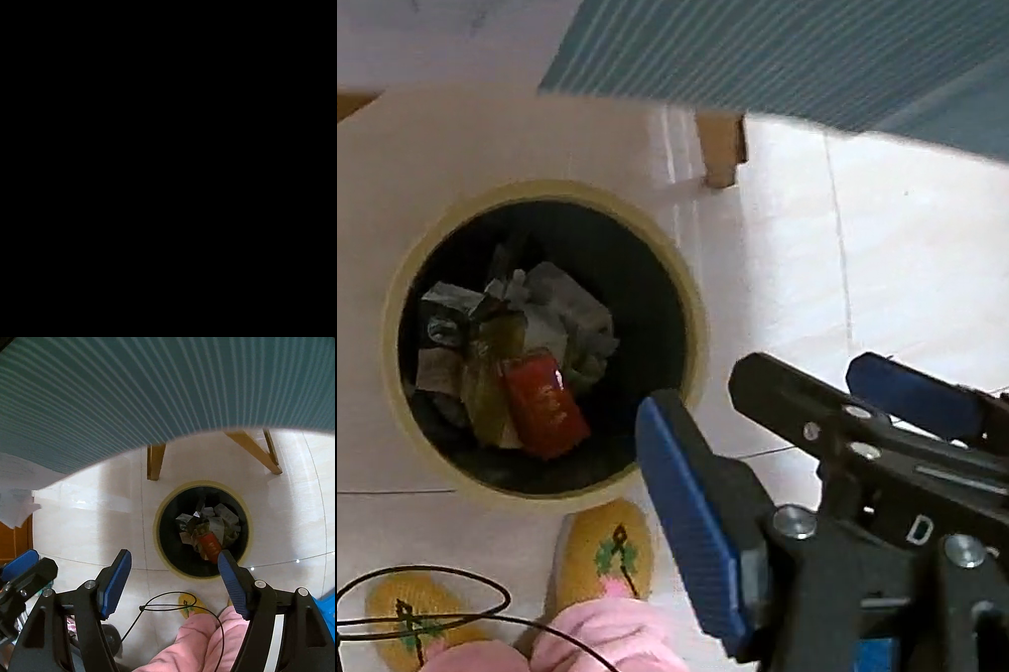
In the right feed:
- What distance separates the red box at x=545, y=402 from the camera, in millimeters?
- 538 millimeters
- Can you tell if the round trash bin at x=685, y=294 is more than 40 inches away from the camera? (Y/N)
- N
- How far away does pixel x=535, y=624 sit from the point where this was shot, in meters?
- 0.641 meters
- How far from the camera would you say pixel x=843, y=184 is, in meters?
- 0.811 meters
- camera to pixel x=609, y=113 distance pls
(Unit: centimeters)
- 68.8 centimeters
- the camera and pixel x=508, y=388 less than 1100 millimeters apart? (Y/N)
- Y
